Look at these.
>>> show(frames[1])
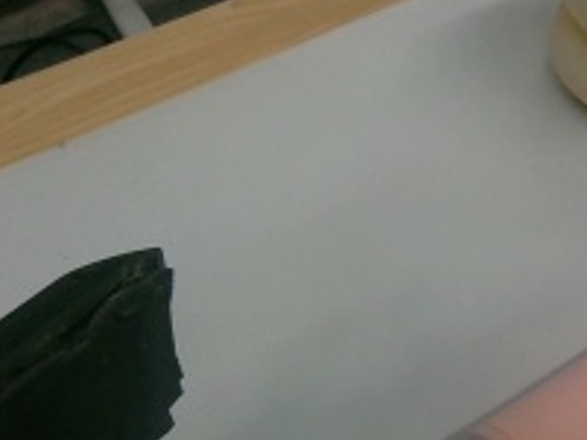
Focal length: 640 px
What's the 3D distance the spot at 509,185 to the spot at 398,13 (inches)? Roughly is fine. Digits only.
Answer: 5
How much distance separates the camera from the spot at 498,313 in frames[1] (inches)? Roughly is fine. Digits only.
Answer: 8
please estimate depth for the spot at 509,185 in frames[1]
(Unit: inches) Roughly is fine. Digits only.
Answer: 10
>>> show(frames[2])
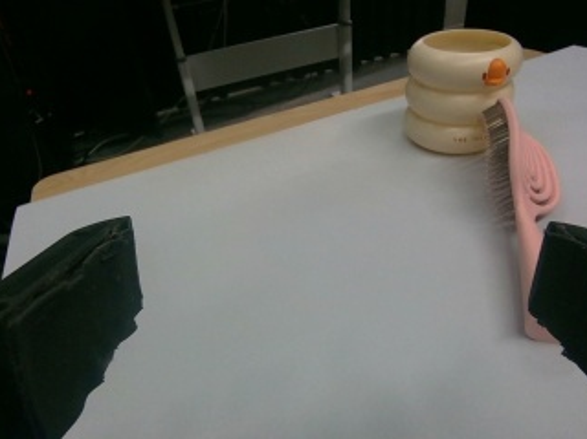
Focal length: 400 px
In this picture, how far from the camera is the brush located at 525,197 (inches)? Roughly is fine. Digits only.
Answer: 11
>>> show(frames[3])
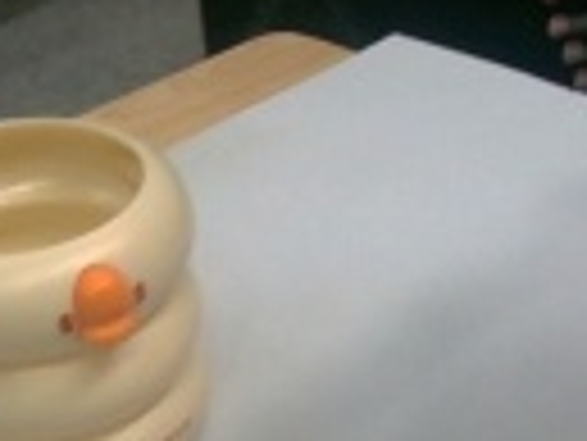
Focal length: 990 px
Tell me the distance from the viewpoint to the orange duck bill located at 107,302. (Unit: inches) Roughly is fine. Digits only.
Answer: 11
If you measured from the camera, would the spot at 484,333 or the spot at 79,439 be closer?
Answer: spot at 79,439
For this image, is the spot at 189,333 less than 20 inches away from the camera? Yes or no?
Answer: Yes
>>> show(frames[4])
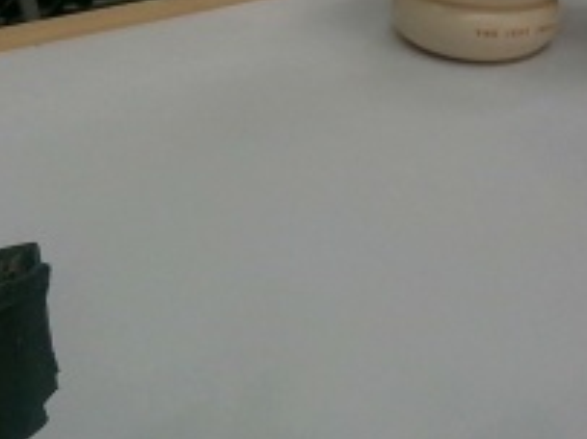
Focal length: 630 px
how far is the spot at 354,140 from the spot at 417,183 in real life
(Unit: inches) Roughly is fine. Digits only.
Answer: 2
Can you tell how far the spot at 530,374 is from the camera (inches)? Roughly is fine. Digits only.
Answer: 8
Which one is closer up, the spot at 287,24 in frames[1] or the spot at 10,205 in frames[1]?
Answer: spot at 10,205 in frames[1]
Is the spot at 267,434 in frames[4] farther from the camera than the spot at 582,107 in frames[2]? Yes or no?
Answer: No
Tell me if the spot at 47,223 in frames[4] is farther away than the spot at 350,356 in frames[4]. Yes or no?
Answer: Yes
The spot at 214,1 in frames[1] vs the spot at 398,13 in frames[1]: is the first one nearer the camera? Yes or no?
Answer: No
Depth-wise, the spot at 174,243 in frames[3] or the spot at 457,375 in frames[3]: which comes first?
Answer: spot at 174,243 in frames[3]
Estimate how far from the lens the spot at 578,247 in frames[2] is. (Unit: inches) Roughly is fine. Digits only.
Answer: 3
